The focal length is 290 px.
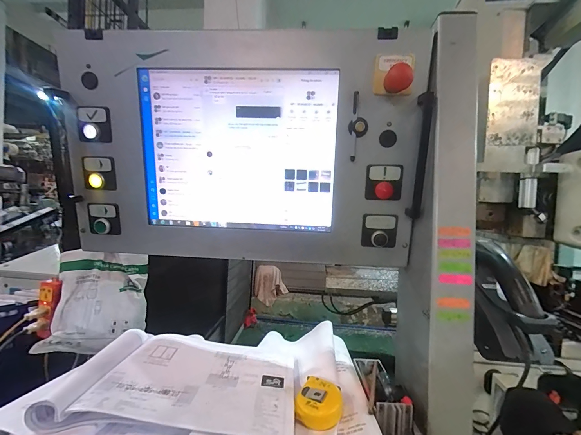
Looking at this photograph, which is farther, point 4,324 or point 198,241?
point 4,324

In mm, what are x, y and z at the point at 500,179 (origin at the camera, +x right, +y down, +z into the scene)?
(943, -170, 1323)

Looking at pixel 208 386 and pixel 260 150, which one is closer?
pixel 208 386

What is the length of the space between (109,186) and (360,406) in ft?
1.881

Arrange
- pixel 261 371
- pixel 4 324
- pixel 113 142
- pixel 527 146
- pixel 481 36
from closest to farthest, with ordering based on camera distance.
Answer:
pixel 261 371 < pixel 113 142 < pixel 4 324 < pixel 527 146 < pixel 481 36

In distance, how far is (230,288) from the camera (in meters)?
2.853

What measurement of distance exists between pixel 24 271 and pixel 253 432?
2.176m

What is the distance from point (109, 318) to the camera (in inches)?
29.25

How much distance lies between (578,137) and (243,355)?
6.133ft

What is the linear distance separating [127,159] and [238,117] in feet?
0.762

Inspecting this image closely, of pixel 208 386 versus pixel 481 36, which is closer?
pixel 208 386

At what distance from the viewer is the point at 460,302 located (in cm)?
42.1

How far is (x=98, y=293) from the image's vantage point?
75.5 cm

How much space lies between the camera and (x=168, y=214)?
22.21 inches

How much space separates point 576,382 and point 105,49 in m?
2.186

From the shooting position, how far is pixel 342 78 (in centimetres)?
47.2

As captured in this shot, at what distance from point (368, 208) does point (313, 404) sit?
0.316 m

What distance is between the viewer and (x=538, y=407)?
3.489 feet

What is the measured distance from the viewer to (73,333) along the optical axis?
70.2cm

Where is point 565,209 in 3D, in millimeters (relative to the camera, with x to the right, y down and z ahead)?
(1133, -33, 1214)

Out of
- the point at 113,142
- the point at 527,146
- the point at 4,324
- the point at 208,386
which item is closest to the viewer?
the point at 208,386

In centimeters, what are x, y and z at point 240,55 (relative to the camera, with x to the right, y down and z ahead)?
(-9.3, -30.2, 54.7)

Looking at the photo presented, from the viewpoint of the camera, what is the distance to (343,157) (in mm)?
498
